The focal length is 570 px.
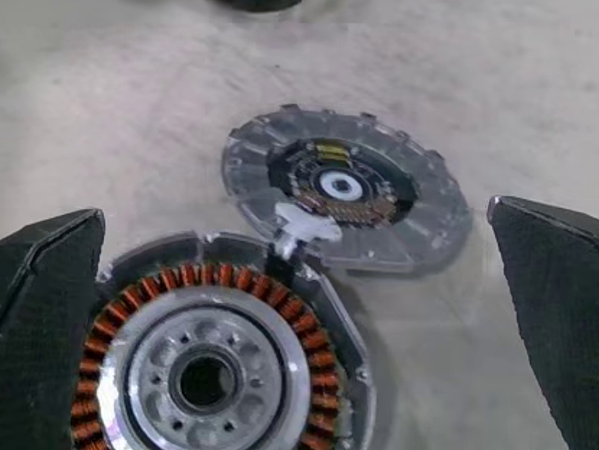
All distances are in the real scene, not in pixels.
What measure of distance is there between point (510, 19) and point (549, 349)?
0.878 ft

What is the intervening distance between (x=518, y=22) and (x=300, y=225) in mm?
200

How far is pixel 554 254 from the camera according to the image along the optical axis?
0.088 metres

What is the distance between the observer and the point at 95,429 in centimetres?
15.4

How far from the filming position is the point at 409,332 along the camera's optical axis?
204 millimetres

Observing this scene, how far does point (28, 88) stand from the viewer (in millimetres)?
250

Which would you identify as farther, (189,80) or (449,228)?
(189,80)

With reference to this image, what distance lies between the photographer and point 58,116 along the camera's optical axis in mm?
243

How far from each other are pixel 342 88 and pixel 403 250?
10.3 cm

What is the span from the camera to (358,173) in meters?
0.228

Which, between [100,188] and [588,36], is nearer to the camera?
[100,188]

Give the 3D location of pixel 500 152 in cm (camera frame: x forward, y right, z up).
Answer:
(25.9, 8.9, 3.3)

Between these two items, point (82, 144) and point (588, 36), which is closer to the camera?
point (82, 144)

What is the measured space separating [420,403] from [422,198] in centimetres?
7.5

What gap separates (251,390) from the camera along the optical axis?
165 mm

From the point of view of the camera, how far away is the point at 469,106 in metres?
0.272

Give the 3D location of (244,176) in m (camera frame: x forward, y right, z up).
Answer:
(0.209, -0.020, 0.018)
